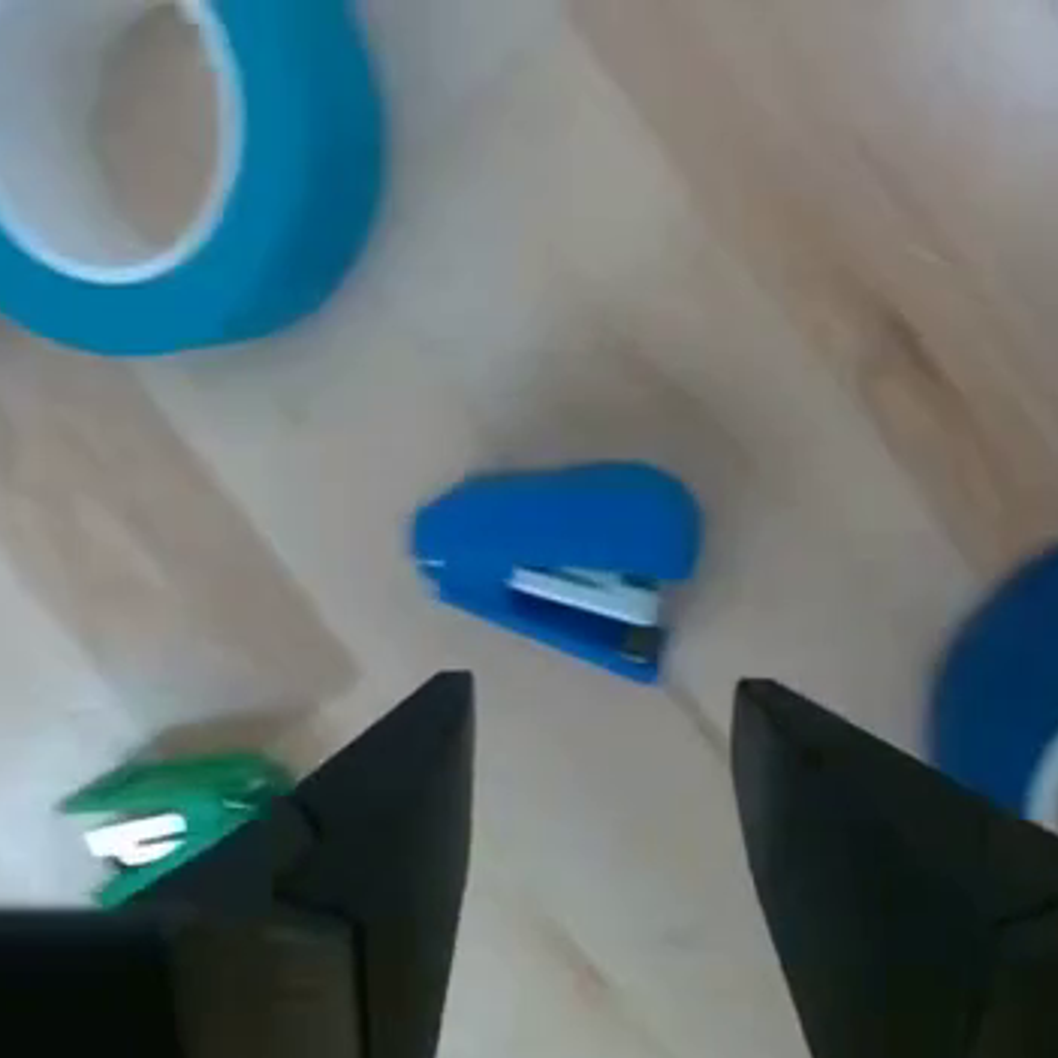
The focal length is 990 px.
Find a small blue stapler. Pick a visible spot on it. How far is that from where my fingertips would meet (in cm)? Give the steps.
Where the fingertips would meet: pixel (609, 717), depth ≈ 10.9 cm
Small blue stapler: pixel (562, 565), depth ≈ 13.6 cm
Forward = object depth − fingertip depth = 13.6 − 10.9 = 2.7 cm
Right of the fingertips ≈ -0.4 cm
Down from the fingertips ≈ -1.6 cm
Straight-line distance = √(forward² + right² + down²) = √(2.7² + (-0.4)² + (-1.6)²) = 3.2 cm
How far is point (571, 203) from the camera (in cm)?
13.5
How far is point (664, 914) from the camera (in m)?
0.161
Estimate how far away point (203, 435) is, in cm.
16.1
